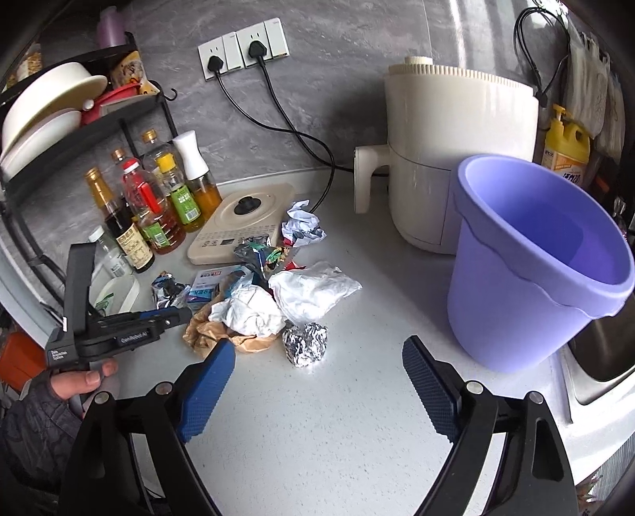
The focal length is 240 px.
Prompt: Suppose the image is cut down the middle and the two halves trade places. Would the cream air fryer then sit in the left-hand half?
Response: yes

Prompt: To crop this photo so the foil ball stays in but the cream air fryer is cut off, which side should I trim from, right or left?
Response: right

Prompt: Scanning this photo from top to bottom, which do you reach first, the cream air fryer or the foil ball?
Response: the cream air fryer

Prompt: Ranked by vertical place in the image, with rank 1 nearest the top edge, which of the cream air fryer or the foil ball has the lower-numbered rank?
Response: the cream air fryer

